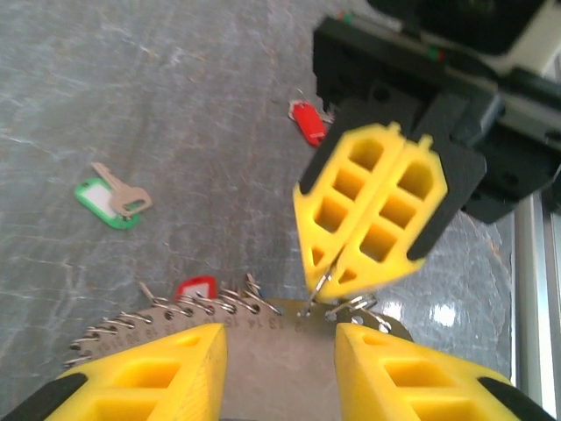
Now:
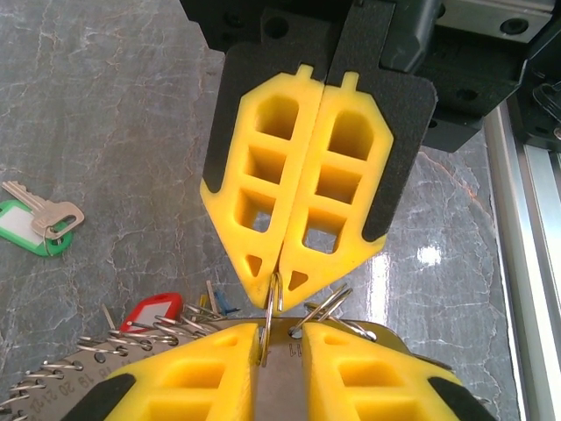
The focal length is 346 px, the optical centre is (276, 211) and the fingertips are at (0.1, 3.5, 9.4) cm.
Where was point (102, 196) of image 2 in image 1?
[169, 189]
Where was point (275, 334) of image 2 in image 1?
[313, 315]
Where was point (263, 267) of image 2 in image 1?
[323, 260]
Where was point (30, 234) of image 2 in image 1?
[107, 208]
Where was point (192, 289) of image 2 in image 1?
[230, 281]
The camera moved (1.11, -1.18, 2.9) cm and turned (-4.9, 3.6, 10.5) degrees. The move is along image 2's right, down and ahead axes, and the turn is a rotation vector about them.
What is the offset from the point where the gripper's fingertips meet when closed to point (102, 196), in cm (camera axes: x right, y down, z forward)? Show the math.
Same point in image 1: (169, 189)
Lens distortion: small
With the camera's turn undone = (169, 189) rotated by (4.9, -3.6, -10.5) degrees = (139, 181)
Disparity in x = 139 - 102 = 37 px
Pixels from centre = 139 - 276 = -137 px
Depth = (focal length · move right - pixels from centre · move ahead) / disparity = (346 · 1.11 - (-137) · 2.9) / 37 = (384.06 - (-397.3)) / 37 = 781.36 / 37 = 21.1 cm
Right of the camera = (x - centre x) · depth / focal length = (102 - 276) · 21.1 / 346 = -10.6 cm
Down from the camera = (y - centre y) · depth / focal length = (196 - 211) · 21.1 / 346 = -0.9 cm
From the fingertips = (right, down, depth) - fingertips = (-10.6, -0.9, 21.1) - (0.1, 3.5, 9.4) = (-10.7, -4.4, 11.7) cm
Between the fingers? no
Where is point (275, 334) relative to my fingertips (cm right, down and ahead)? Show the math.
Same point in image 1: (313, 315)
Lens distortion: small
With the camera's turn undone = (313, 315) rotated by (4.9, -3.6, -10.5) degrees = (306, 277)
Disparity in y = 277 - 334 = -57 px
Pixels from centre = 277 - 211 = 66 px
Depth = (focal length · move down - pixels from centre · move ahead) / disparity = (346 · (-1.18) - 66 · 2.9) / (-57) = (-408.28 - 191.4) / (-57) = -599.68 / (-57) = 10.5 cm
Right of the camera = (x - centre x) · depth / focal length = (275 - 276) · 10.5 / 346 = 0.0 cm
Down from the camera = (y - centre y) · depth / focal length = (334 - 211) · 10.5 / 346 = 3.7 cm
From the fingertips = (right, down, depth) - fingertips = (0.0, 3.7, 10.5) - (0.1, 3.5, 9.4) = (-0.1, 0.2, 1.1) cm
Between the fingers? maybe
